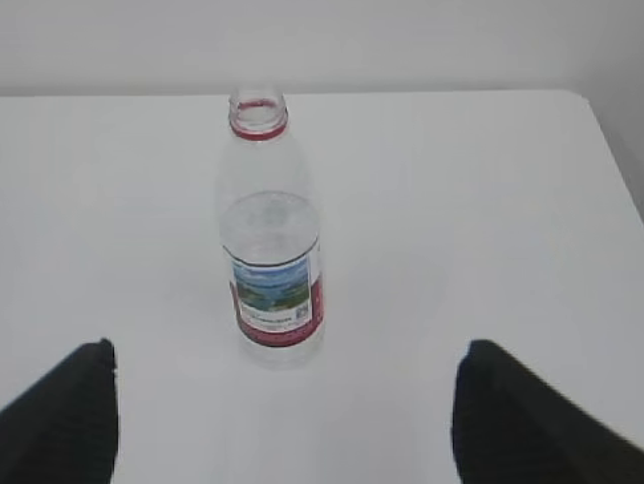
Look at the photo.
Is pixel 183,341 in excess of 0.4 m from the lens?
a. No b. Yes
b

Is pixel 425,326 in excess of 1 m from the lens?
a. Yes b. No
b

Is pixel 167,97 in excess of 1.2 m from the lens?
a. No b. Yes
a

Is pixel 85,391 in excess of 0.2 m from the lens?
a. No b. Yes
a

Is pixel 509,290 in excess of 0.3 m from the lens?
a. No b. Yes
b

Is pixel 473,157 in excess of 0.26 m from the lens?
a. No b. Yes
b

